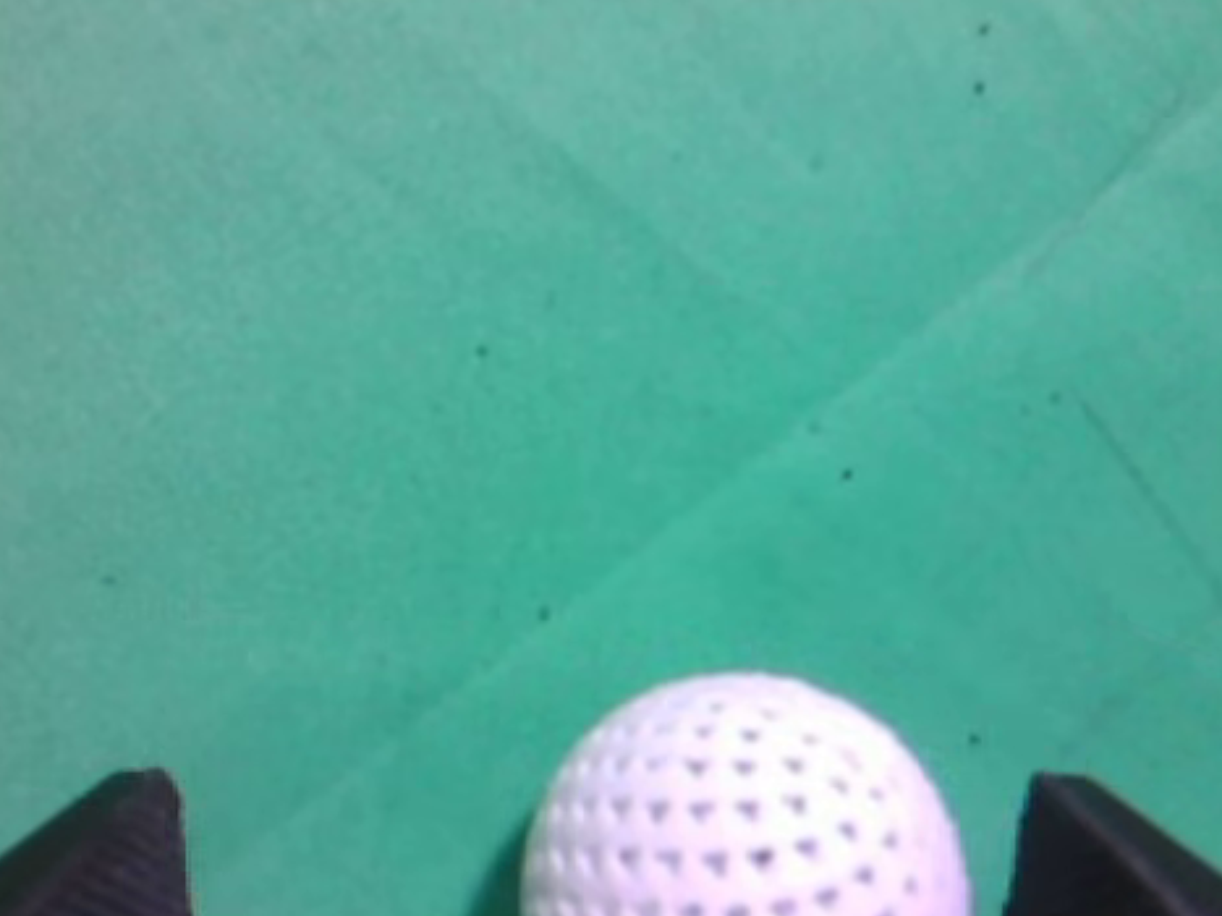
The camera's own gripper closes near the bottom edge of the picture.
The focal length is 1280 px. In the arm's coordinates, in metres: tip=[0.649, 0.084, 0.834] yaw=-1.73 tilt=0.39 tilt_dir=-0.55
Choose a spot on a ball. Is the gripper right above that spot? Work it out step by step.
Ball: pixel (747, 909)
Where the gripper would land: (608, 872)
Gap right in the picture ≈ 0.007 m
Gap up in the picture ≈ 0.003 m
Picture right, in the arm's axes = (cos(yaw), sin(yaw)) = (cos(-1.73), sin(-1.73)) = (-0.159, -0.987)
Picture up, in the arm's axes = (-sin(yaw), cos(yaw)) = (0.987, -0.159)
Move = gap right × picture right + gap up × picture up = 0.007 × (-0.159, -0.987) + 0.003 × (0.987, -0.159) = (0.002, -0.007) m
Target = tip + move = (0.649, 0.084) + (0.002, -0.007) = (0.651, 0.077) m
Length of the move = √(0.002² + (-0.007)²) = 0.007 m
Lined up (within 0.02 m)? 0.007 < 0.02, so yes
